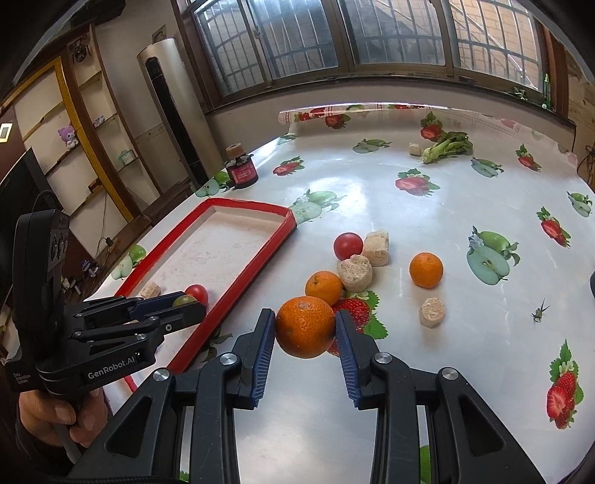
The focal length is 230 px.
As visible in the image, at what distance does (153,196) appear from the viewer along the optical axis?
1787 millimetres

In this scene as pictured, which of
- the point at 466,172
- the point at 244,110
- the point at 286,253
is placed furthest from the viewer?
the point at 244,110

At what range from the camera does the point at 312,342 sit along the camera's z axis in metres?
0.115

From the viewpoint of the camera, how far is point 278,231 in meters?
0.276

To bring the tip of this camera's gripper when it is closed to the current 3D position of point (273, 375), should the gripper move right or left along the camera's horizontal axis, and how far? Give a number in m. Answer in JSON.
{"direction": "left", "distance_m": 0.028}

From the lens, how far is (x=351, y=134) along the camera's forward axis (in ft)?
1.765

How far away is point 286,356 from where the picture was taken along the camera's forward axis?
0.197m

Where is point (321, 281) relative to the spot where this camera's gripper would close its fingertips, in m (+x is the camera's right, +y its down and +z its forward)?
(0.016, -0.013, 0.080)

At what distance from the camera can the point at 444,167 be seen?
348 mm

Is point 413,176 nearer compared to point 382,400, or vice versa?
point 382,400

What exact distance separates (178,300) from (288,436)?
0.147 m

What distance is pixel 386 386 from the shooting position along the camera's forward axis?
0.208 ft

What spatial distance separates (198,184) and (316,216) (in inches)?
76.28

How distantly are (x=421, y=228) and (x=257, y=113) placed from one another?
173.7cm

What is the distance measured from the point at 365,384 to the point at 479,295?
0.196 meters

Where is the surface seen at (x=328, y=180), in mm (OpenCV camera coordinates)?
(46, -136, 393)

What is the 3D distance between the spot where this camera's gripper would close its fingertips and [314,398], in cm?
8.9

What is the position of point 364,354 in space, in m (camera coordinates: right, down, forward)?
(0.024, 0.038, 0.081)

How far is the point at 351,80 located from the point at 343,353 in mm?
1426

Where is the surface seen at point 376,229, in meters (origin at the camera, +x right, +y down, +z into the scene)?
(0.093, -0.034, 0.279)

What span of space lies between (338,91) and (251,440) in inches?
60.20

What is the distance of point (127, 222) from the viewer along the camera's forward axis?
1.663 metres

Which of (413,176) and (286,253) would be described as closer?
(286,253)

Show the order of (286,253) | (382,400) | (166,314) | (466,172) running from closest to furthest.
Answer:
1. (382,400)
2. (166,314)
3. (286,253)
4. (466,172)

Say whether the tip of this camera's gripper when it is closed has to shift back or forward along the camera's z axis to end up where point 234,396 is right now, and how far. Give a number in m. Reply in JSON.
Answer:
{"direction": "back", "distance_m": 0.066}

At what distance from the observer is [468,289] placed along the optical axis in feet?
0.622

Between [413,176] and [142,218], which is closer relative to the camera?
[413,176]
